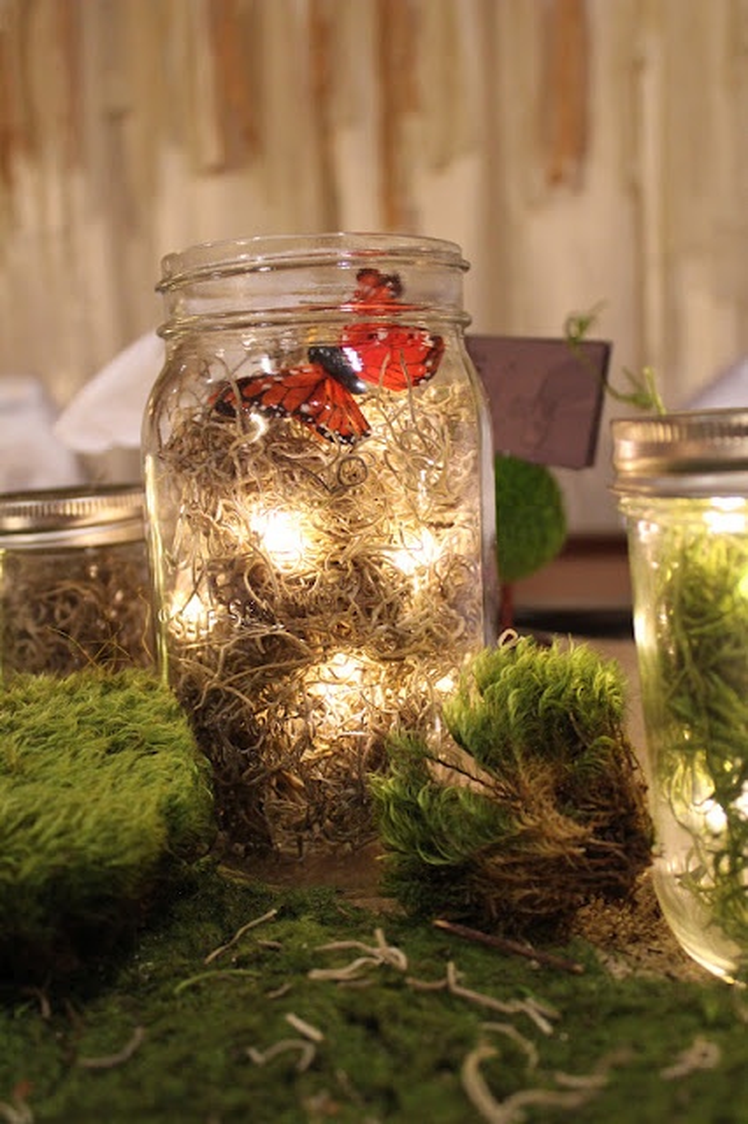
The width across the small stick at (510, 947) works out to 3mm.
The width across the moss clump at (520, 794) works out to 72mm.
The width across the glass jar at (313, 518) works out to 92mm.
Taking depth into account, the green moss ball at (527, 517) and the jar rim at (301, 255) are 180mm apart.
